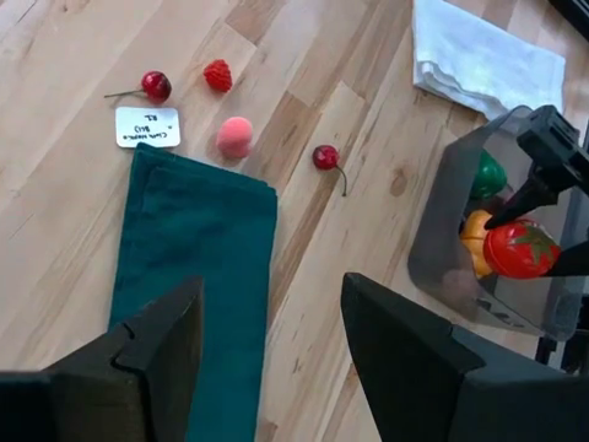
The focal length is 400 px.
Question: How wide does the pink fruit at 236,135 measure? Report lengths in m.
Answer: 0.029 metres

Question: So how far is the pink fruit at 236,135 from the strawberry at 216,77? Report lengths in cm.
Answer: 5.7 centimetres

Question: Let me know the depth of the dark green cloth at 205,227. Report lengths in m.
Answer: 0.321 metres

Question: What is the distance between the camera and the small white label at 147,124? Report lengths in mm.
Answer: 324 millimetres

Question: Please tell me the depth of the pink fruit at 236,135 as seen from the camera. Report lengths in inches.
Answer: 12.8 inches

